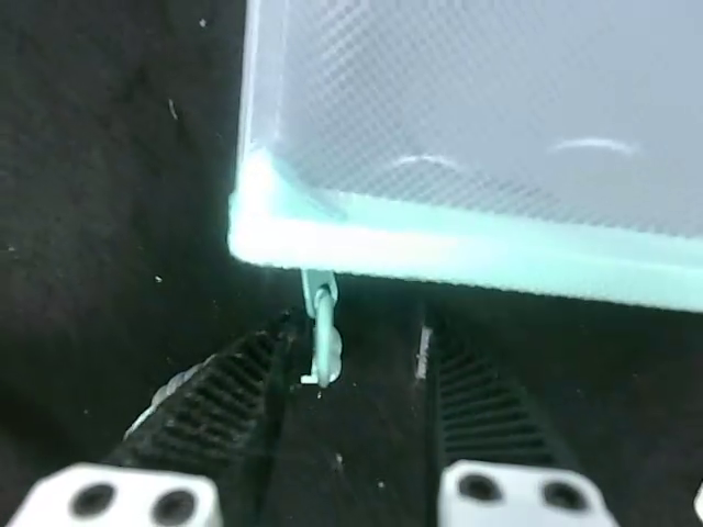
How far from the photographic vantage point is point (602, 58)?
0.341ft

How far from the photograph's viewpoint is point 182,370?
14.3 centimetres

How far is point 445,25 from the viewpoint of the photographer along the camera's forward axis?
10.5 centimetres

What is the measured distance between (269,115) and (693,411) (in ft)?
0.436

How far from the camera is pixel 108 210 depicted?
0.125 m

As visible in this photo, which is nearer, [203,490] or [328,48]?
[203,490]

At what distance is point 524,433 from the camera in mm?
89

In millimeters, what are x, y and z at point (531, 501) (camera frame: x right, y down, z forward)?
(27, 36, 73)

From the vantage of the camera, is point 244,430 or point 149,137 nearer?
point 244,430

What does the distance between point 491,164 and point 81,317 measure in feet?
0.377

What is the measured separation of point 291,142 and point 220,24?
29mm

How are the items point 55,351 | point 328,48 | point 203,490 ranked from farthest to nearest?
point 55,351, point 328,48, point 203,490

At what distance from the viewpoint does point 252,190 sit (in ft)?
0.393

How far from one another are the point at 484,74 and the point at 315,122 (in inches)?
1.51

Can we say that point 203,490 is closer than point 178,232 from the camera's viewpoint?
Yes

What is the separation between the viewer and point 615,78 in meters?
0.105

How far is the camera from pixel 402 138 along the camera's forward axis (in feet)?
0.375

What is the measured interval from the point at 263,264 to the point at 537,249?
67 millimetres

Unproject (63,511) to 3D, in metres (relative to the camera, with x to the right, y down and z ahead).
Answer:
(-0.039, 0.035, 0.069)

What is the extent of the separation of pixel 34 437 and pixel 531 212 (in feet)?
0.532

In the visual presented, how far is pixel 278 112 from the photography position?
115 mm

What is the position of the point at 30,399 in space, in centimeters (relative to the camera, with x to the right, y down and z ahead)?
(-9.6, 4.4, 15.2)

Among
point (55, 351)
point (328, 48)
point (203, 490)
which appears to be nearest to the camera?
point (203, 490)
